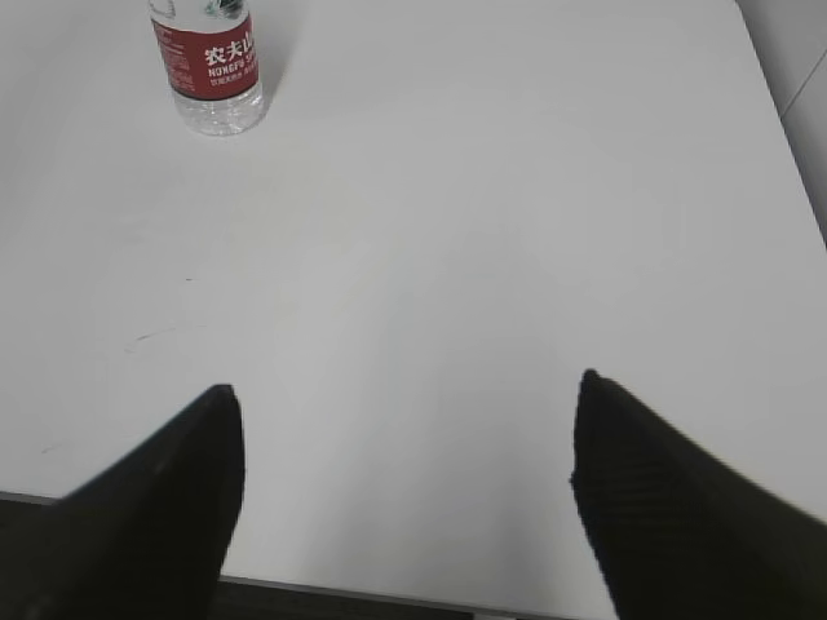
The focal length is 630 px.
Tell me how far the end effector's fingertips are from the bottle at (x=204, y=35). My estimate: 36.0 cm.
